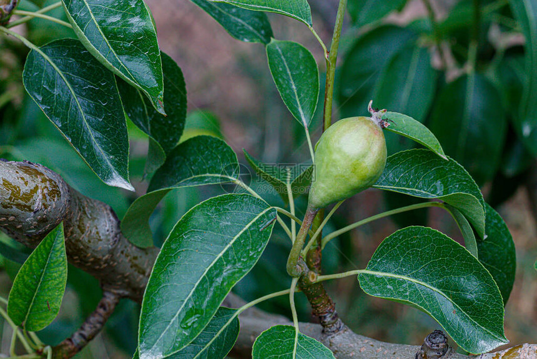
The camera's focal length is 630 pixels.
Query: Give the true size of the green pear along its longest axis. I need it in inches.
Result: 1.5 inches
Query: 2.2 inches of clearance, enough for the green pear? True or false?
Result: true
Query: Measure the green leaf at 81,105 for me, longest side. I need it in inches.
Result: 2.5 inches
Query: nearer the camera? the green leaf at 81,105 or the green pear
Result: the green pear
